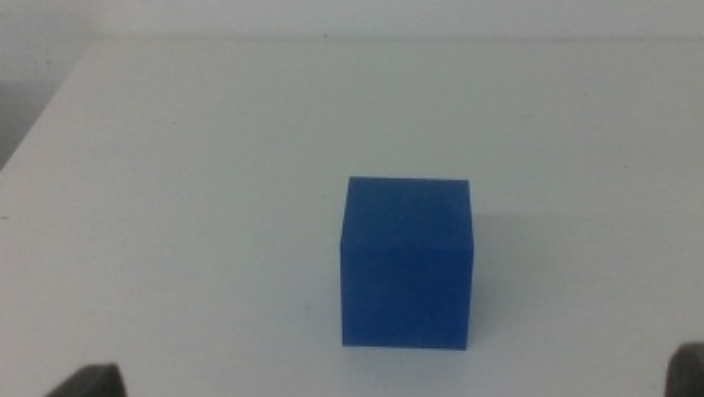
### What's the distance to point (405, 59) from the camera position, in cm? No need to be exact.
60cm

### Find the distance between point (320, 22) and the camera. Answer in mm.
625mm

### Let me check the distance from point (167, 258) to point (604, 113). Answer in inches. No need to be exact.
11in

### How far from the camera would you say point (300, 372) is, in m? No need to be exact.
0.34m

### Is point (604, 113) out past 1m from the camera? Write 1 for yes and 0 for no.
0

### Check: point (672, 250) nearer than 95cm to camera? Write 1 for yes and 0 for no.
1

